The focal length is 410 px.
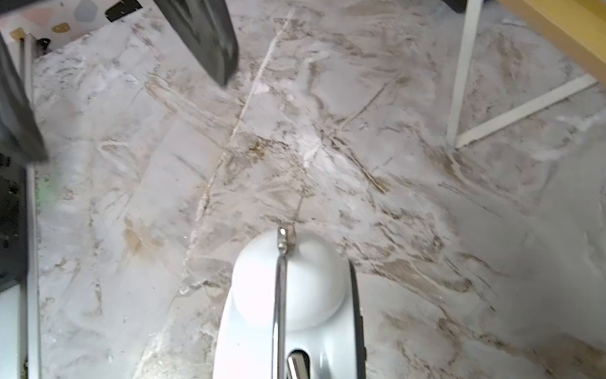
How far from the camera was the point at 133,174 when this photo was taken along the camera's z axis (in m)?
0.436

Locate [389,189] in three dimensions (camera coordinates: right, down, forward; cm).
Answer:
(7.6, 0.0, 37.4)

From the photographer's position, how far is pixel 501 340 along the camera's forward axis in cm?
29.8

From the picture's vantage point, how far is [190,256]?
37.3cm

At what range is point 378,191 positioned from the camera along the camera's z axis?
0.375 metres

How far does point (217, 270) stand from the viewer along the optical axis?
1.186 ft

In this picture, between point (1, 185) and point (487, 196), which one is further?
point (1, 185)

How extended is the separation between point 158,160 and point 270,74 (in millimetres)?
157

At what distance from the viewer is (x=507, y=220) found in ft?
1.117

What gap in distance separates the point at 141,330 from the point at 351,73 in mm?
320

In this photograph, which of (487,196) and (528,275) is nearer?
(528,275)

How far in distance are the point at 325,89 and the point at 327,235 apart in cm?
16.4

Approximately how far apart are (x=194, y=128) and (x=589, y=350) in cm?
39.0

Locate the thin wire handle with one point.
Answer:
(279, 314)

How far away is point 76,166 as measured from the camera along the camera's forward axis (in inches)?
18.02

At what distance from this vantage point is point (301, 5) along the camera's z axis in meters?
0.531

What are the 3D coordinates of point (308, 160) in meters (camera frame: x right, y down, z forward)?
(0.004, -0.027, 0.405)

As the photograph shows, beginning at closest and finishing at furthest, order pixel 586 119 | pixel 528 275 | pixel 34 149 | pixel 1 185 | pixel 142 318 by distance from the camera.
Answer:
pixel 34 149
pixel 528 275
pixel 142 318
pixel 586 119
pixel 1 185
